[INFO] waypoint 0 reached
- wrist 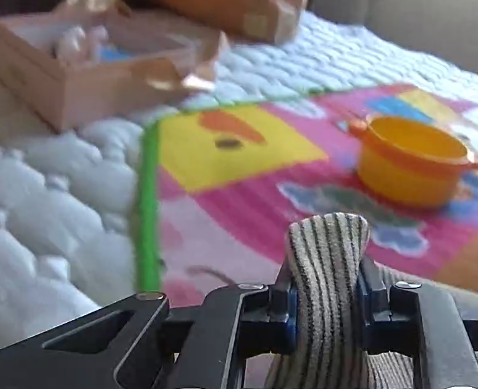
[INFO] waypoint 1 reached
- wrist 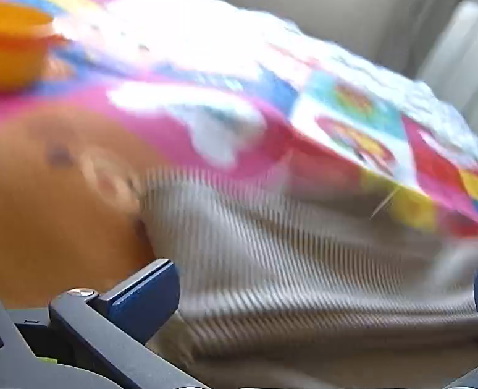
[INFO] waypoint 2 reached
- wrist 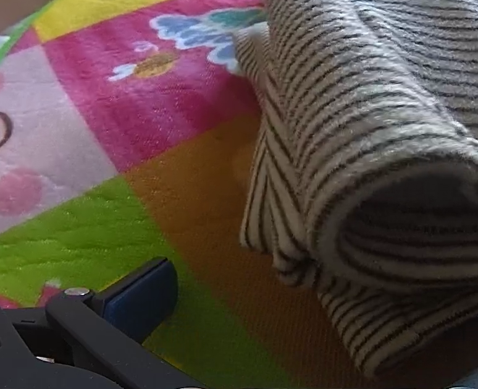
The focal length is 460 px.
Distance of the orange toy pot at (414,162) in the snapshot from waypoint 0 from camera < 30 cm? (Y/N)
N
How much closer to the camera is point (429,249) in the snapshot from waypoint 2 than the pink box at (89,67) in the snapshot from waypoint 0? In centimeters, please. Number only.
36.6
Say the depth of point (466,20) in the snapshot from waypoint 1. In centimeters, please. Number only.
137.4
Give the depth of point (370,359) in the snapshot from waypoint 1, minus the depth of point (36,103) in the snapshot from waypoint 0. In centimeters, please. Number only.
-20.3
